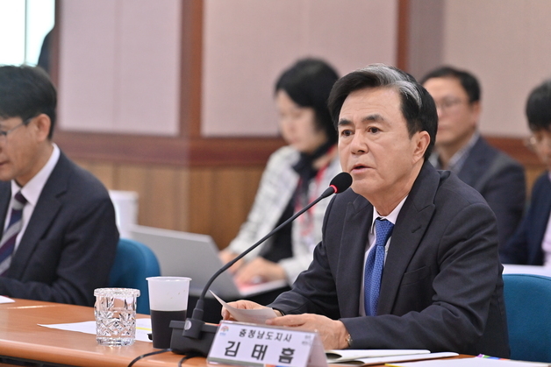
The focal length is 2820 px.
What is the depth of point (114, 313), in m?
5.304
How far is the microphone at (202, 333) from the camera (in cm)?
533.4
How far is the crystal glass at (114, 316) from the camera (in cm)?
534.7
